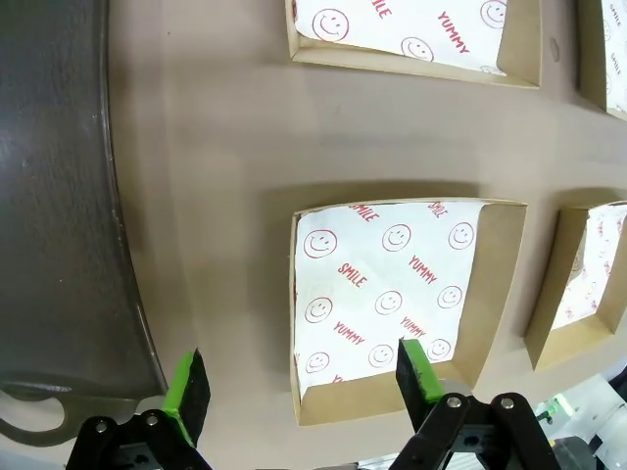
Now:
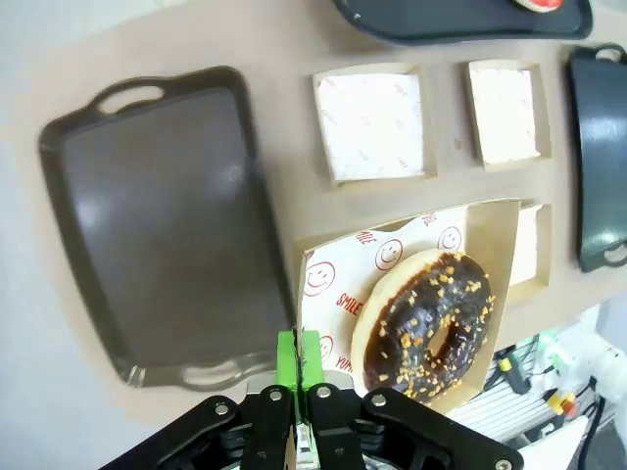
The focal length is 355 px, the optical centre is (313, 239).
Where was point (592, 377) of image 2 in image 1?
[596, 436]
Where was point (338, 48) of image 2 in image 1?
out of view
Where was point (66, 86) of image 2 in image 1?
out of view
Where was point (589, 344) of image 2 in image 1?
[598, 394]
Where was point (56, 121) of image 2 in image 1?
out of view
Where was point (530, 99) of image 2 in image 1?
out of view
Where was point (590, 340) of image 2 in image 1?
[599, 388]
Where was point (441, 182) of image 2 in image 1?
[522, 111]
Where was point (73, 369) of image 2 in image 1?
out of view
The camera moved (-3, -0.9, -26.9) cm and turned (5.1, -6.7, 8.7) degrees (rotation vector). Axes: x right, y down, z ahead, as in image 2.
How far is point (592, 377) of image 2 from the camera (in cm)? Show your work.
Match in image 1: (596, 436)
Lens distortion: too large to triangulate
Depth ≈ 60.2 cm
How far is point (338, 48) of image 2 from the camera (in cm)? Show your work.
Match in image 1: out of view, so can't triangulate
Depth ≈ 38.5 cm
